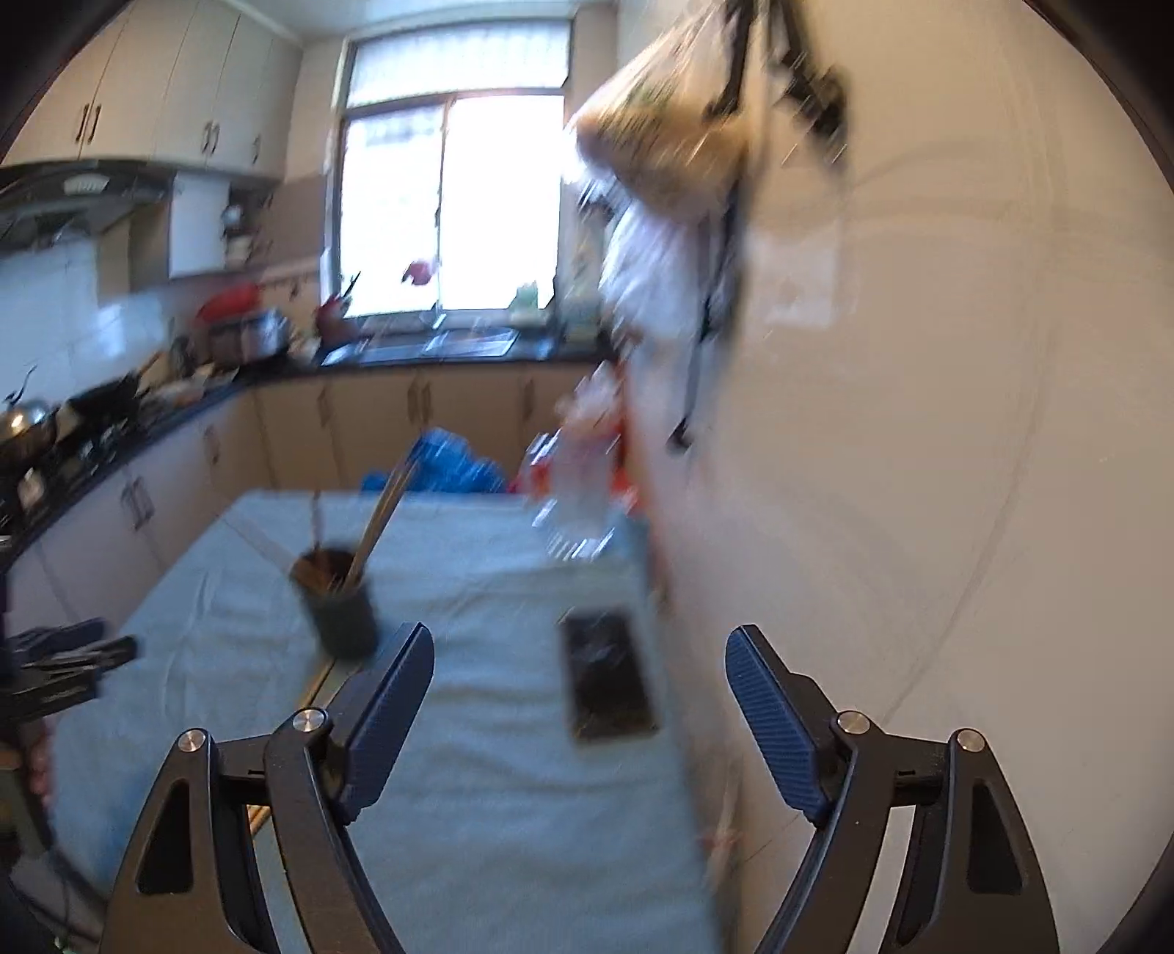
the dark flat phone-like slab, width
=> 78 mm.
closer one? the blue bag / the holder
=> The holder.
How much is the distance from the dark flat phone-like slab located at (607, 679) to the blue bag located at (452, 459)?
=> 751 mm.
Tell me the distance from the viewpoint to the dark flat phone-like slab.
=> 417 mm.
